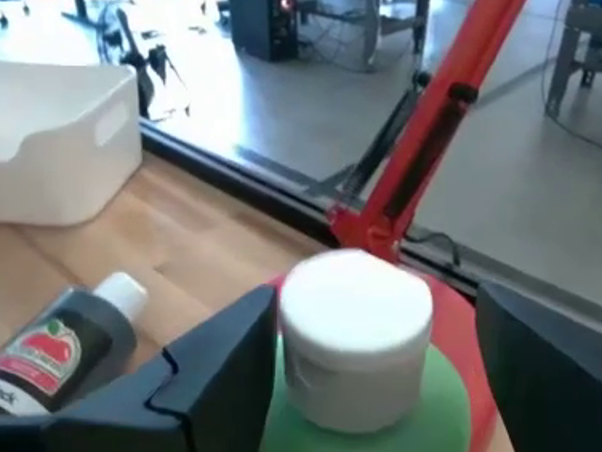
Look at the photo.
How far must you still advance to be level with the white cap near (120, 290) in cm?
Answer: 15.0 cm.
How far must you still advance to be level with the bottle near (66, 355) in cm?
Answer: 10.0 cm.
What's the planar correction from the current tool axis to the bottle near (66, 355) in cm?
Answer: Left: 13.3 cm, down: 8.2 cm.
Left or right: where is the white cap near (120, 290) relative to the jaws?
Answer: Left.
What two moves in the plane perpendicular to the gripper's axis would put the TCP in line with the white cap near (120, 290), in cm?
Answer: Left: 12.8 cm, down: 7.6 cm.
